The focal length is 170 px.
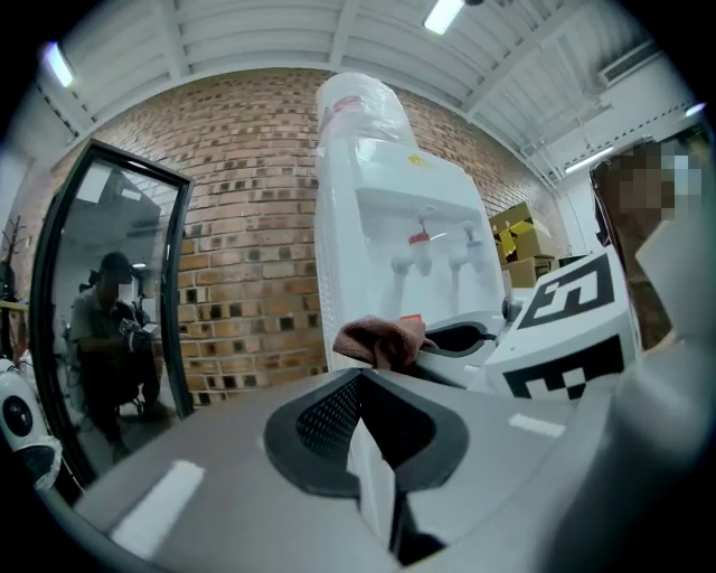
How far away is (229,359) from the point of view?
0.448m

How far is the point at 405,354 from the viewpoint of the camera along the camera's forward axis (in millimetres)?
142

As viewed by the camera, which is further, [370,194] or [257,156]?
[257,156]

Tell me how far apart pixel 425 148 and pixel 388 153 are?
3.389ft

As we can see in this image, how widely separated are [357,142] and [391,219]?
4.77 inches

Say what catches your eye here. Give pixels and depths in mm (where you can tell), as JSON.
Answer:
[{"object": "dispenser", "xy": [386, 212], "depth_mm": 227}, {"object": "cloth", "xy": [382, 339]}]

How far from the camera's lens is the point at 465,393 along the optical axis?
2.54 inches

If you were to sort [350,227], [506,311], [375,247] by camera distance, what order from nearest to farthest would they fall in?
[506,311]
[350,227]
[375,247]

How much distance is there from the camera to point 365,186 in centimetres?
18.4

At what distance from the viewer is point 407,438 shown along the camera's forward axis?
0.062 m

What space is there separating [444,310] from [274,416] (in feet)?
0.803

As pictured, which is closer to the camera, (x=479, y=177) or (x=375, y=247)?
(x=375, y=247)

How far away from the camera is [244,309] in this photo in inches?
19.16

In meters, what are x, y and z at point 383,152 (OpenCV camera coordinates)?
(0.038, -0.188, 0.202)

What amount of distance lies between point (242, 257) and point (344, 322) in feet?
1.711

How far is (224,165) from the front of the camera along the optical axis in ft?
1.678

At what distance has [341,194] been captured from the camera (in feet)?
0.584

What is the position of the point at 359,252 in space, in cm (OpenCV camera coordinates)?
(0.4, -3.4, 17.5)
